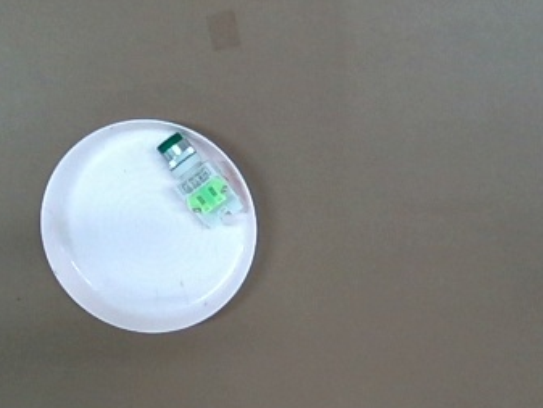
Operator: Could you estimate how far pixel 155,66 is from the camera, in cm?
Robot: 53.4
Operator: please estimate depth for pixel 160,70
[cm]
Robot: 53.4
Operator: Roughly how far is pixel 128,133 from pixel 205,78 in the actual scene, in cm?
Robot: 8.0
